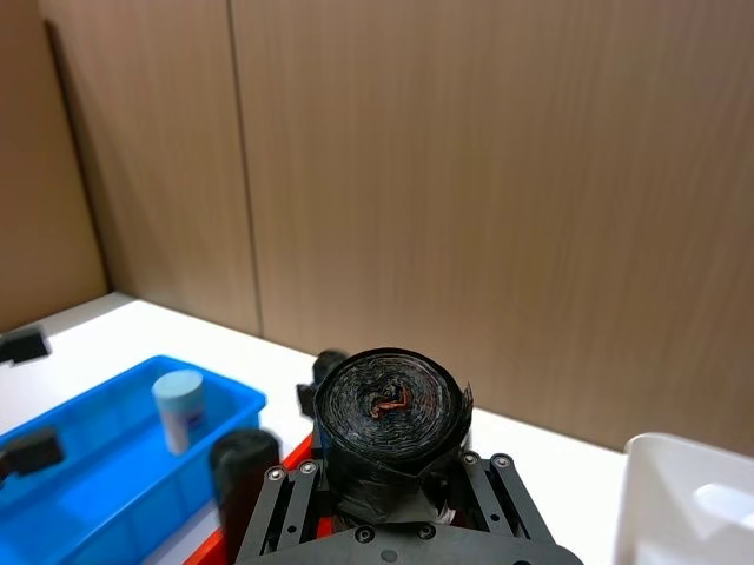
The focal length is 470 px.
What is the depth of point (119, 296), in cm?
88.7
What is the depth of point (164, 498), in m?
0.393
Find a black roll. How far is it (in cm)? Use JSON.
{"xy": [394, 412], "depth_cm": 12.6}
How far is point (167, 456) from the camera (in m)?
0.503
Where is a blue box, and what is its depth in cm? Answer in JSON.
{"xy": [143, 499], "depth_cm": 37.1}
